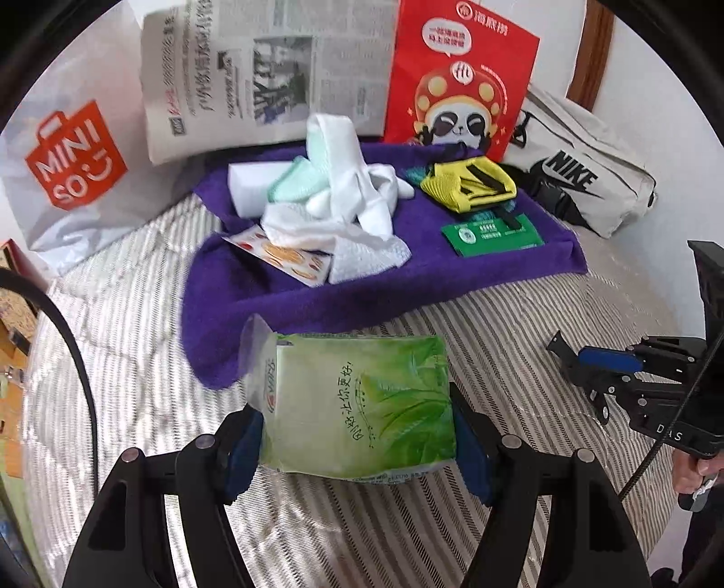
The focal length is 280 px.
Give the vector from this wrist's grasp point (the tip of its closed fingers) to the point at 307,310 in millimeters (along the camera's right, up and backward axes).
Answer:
(-27, 36, -18)

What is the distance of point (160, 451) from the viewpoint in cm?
11.6

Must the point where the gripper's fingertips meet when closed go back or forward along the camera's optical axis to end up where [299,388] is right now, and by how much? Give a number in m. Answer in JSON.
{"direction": "back", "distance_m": 0.036}

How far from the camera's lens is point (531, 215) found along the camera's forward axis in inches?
10.63

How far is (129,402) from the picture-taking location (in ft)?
0.420

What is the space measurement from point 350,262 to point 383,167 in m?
0.114

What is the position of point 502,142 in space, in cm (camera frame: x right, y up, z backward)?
(23.5, 27.8, -34.2)

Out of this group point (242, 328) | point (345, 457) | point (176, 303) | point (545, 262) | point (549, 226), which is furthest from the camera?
point (549, 226)

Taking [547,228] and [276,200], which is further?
[547,228]

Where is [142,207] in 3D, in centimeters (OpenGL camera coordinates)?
(-22.2, 11.0, -20.7)

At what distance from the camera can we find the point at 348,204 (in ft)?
0.623

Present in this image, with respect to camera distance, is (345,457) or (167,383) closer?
(345,457)

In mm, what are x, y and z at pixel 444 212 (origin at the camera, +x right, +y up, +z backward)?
(91, 106, -267)

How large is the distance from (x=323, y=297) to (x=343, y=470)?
0.299 ft

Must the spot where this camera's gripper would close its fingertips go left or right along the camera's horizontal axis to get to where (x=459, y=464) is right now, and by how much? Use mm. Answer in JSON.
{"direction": "right", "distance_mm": 36}

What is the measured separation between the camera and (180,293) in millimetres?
182

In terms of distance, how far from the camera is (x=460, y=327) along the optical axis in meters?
0.190

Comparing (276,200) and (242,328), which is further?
(276,200)

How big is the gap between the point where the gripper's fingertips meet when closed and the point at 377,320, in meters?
0.061

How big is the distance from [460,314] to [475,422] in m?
0.126

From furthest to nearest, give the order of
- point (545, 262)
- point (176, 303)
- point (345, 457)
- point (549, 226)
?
point (549, 226)
point (545, 262)
point (176, 303)
point (345, 457)

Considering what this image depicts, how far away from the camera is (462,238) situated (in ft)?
0.756

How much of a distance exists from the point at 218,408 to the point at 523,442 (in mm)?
150

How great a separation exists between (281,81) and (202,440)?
12.18 inches

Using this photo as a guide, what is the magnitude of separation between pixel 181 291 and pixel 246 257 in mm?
70

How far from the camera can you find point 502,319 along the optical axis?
7.86 inches

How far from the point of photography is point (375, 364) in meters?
0.101
